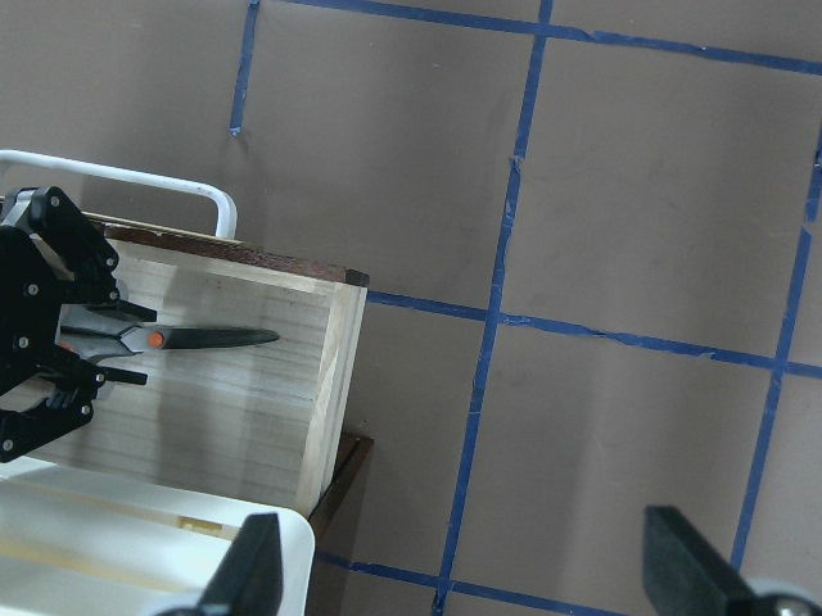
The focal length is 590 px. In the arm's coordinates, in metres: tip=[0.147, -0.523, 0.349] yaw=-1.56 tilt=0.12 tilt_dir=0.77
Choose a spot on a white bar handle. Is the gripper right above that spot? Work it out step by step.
White bar handle: pixel (9, 157)
Going straight down, the gripper lands at: (465, 374)
Offset right in the picture ≈ -0.283 m
Offset up in the picture ≈ 0.157 m
Picture right, in the arm's axes = (cos(yaw), sin(yaw)) = (cos(-1.56), sin(-1.56)) = (0.011, -1.000)
Picture up, in the arm's axes = (-sin(yaw), cos(yaw)) = (1.000, 0.011)
Move = offset right * picture right + offset up * picture up = -0.283 * (0.011, -1.000) + 0.157 * (1.000, 0.011) = (0.154, 0.285) m
New position = tip + move = (0.147, -0.523) + (0.154, 0.285) = (0.301, -0.238) m
Distance to move = sqrt(0.154^2 + 0.285^2) = 0.324 m
Lined up (within 0.02 m)? 0.324 >= 0.02, so no
